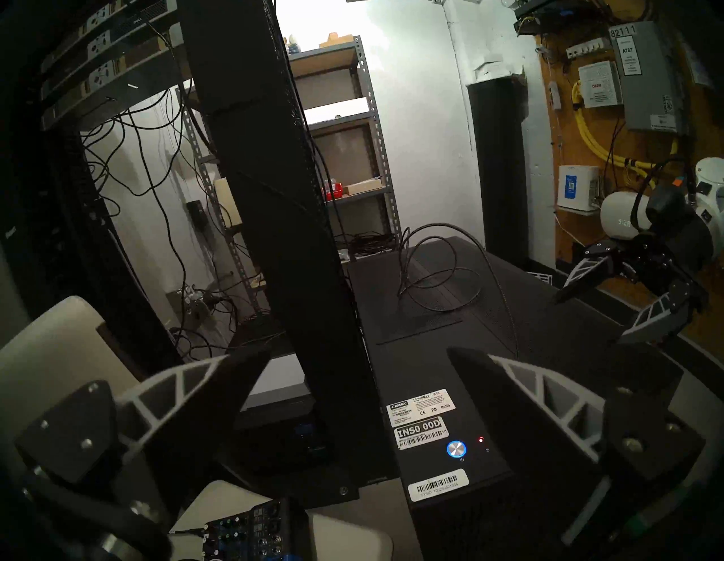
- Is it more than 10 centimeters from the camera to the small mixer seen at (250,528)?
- Yep.
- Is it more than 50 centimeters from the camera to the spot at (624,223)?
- Yep.
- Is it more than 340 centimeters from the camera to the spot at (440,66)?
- Nope.
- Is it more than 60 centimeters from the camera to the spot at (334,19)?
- Yep.
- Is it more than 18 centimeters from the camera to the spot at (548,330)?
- Yep.
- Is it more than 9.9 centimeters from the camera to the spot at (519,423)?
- Nope.
